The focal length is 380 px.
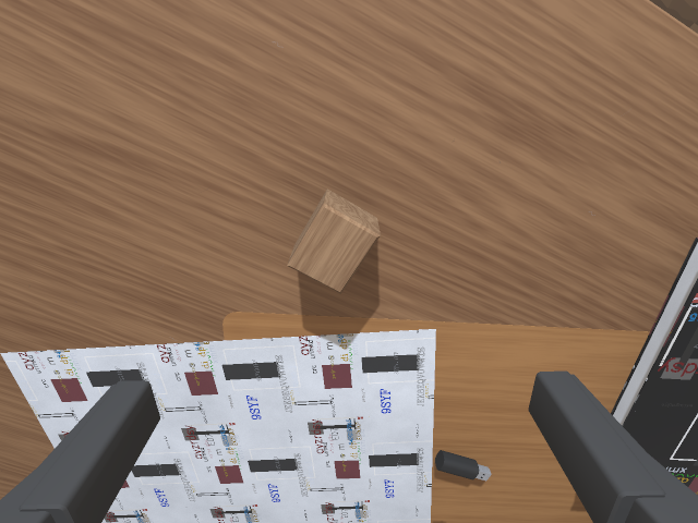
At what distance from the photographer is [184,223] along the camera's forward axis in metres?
0.220

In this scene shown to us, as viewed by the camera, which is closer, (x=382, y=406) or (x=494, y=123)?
(x=494, y=123)

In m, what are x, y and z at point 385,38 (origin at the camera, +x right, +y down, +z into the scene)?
(0.017, -0.106, 0.180)

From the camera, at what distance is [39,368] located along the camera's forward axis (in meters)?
0.265

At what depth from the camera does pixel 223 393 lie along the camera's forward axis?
0.273 m

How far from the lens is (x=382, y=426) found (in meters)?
0.286

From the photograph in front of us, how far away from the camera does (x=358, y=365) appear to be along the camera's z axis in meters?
0.261

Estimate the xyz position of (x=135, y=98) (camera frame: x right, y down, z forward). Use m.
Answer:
(-0.108, -0.083, 0.192)

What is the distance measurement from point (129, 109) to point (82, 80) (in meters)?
0.024

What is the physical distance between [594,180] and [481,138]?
0.069 metres

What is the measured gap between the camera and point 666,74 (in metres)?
0.185

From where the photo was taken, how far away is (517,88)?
18.8 centimetres

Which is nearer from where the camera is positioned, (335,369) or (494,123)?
(494,123)

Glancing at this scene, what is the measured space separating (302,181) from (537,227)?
137 mm

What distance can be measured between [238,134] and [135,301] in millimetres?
128

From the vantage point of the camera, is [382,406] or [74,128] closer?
[74,128]

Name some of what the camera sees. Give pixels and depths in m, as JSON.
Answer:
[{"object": "plug", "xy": [460, 466], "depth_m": 0.287}, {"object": "block", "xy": [334, 242], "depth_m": 0.190}]

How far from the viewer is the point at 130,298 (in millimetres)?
241
